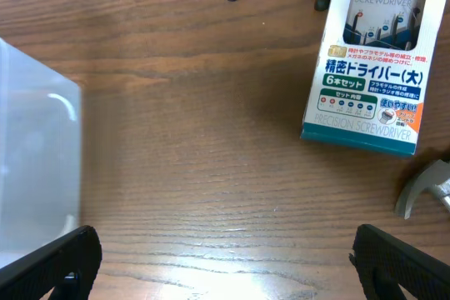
Vertically, in the tool's frame, how far is it from the tool tip's line to the box at (366,102)? Answer: Up: 2 cm
For alignment with the box at (366,102), is a rightward move of the end effector required? Answer: Yes
What's the along-axis gap between the gripper tips and the box at (366,102)? Answer: Approximately 11 cm
